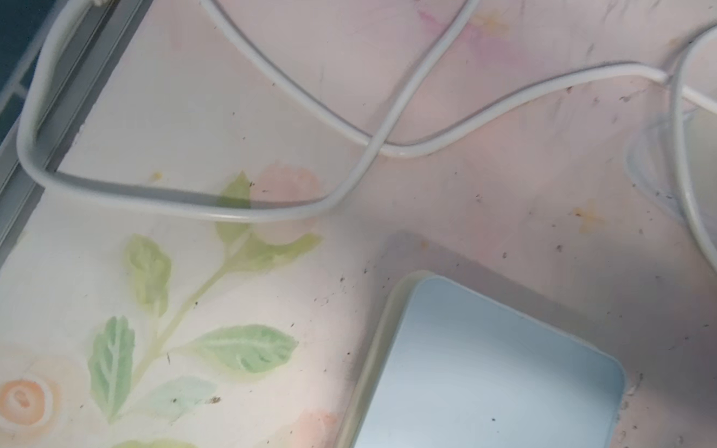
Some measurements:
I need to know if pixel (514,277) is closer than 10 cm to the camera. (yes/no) no
